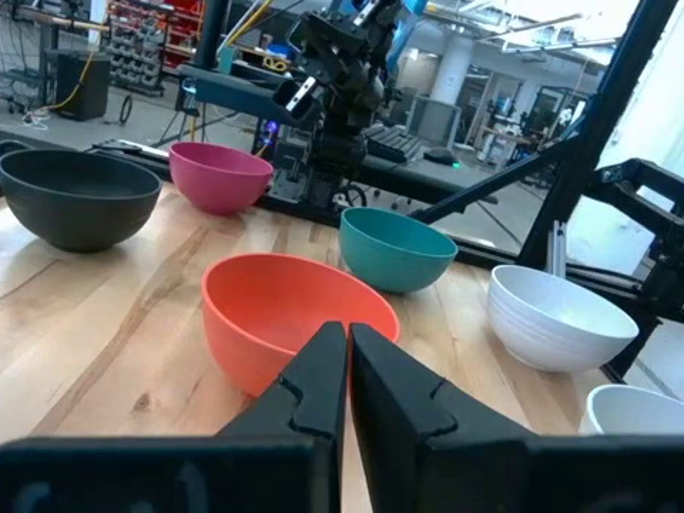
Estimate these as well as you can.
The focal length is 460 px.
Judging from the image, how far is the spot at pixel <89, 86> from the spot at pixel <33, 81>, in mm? Close to 417 mm.
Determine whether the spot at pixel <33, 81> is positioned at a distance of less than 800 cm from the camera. yep
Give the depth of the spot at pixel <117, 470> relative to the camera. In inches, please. Maybe 1.3 in.
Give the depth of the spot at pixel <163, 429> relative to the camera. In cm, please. Around 26.9 cm.
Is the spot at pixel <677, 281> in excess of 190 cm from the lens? nope
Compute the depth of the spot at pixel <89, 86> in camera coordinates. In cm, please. 343.6 cm or so.
